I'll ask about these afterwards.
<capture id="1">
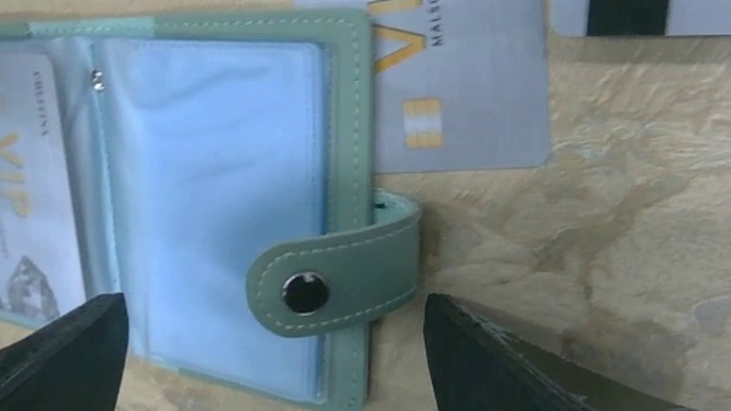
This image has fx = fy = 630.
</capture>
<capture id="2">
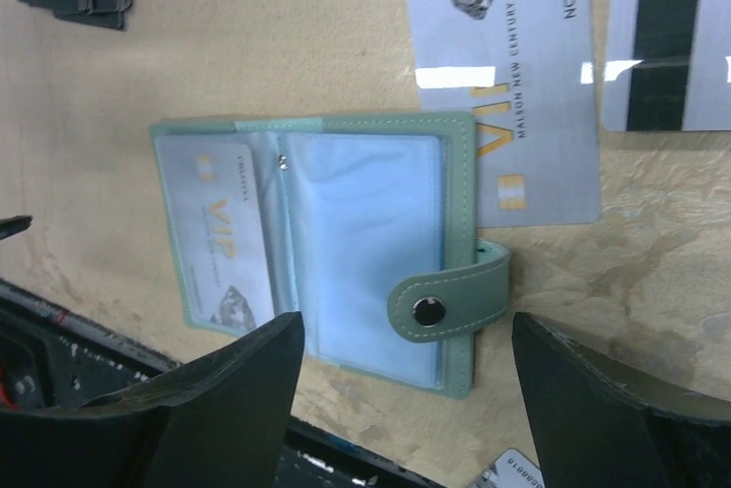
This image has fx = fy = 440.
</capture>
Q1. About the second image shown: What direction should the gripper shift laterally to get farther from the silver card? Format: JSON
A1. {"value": "right"}

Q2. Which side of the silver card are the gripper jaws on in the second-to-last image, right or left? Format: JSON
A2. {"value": "right"}

